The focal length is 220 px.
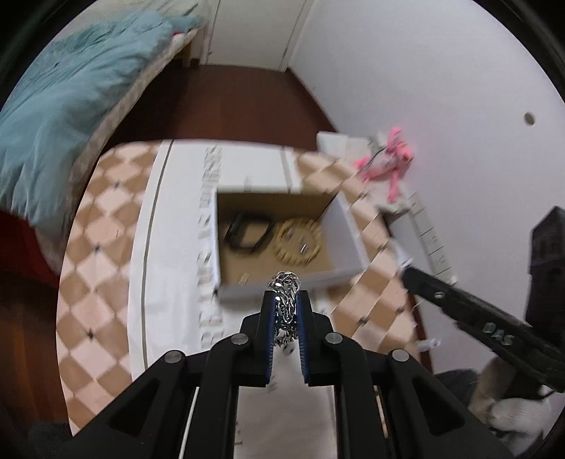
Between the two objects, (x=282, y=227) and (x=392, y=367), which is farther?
(x=282, y=227)

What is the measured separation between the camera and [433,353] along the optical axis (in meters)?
0.676

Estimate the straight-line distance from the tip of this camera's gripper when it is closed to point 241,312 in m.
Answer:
0.145

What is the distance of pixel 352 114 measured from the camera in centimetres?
108.9

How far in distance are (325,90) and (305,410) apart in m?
1.760

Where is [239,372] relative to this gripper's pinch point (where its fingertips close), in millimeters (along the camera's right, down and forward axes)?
(-16, 13, -64)

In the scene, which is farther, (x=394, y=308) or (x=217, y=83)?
(x=217, y=83)

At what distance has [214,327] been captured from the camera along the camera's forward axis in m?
0.235

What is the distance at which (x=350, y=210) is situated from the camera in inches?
15.59

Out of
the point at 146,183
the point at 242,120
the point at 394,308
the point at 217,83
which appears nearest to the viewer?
the point at 146,183

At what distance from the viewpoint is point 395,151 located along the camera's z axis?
765mm

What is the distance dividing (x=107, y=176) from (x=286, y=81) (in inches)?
82.24

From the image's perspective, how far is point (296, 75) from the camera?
5.637 feet

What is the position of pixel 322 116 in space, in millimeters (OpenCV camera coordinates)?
(283, -910, 1395)

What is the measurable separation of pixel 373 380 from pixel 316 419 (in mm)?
228

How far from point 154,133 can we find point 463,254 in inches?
61.41

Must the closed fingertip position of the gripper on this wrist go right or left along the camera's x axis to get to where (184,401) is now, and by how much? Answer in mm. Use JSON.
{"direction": "left", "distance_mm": 35}

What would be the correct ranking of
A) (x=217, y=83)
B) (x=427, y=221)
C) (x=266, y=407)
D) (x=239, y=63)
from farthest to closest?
(x=239, y=63) > (x=217, y=83) > (x=427, y=221) > (x=266, y=407)

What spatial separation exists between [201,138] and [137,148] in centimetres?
80.4

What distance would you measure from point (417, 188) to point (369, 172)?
225 millimetres

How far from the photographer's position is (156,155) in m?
0.326

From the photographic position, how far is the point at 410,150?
75.1 cm

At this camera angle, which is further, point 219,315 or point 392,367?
point 219,315

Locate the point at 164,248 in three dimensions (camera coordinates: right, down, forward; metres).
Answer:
(-0.161, 0.011, 0.259)

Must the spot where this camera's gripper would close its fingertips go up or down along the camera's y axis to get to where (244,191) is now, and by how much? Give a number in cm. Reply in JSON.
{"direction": "up", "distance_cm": 9.4}

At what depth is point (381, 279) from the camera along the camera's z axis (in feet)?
1.119

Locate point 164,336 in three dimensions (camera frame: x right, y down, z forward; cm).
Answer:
(-14.2, 11.4, 21.0)
